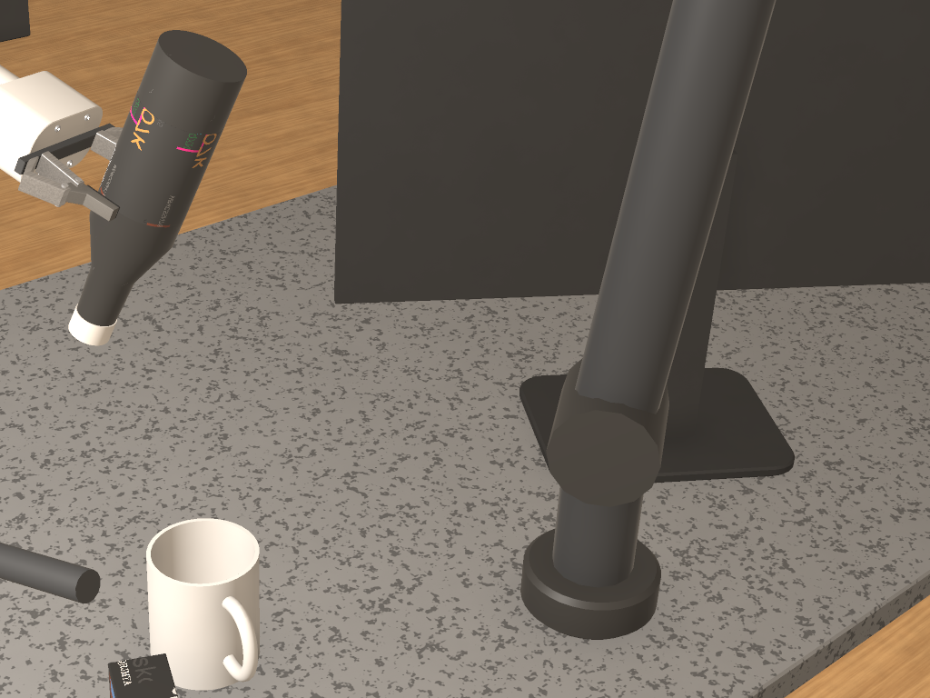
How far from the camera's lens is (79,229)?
10.678 feet

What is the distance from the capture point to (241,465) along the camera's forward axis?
139.7 cm

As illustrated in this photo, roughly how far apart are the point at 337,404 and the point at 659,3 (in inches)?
18.28

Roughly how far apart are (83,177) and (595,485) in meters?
2.503

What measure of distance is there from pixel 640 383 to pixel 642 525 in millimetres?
252

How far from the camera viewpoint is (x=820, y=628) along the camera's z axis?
1.257 metres

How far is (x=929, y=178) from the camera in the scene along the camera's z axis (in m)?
1.403

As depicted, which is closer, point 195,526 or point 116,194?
point 116,194

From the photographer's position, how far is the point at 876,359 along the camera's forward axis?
1.621m

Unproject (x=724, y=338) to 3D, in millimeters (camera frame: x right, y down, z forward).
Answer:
(257, -10, 1639)

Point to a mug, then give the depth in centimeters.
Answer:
(204, 613), 112.3 centimeters

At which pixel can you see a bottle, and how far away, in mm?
[156, 170], 1072 mm

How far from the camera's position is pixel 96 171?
349.3 centimetres

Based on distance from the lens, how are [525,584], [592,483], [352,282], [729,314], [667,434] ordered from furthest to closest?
1. [729,314]
2. [667,434]
3. [352,282]
4. [525,584]
5. [592,483]

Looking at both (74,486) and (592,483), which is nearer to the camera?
(592,483)

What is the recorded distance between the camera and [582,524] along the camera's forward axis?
47.38 inches

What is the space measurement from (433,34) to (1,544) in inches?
19.42

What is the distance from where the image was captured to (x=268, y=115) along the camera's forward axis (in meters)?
3.812

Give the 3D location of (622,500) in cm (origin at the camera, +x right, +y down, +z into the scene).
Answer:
(11.1, 10.7, 116.9)
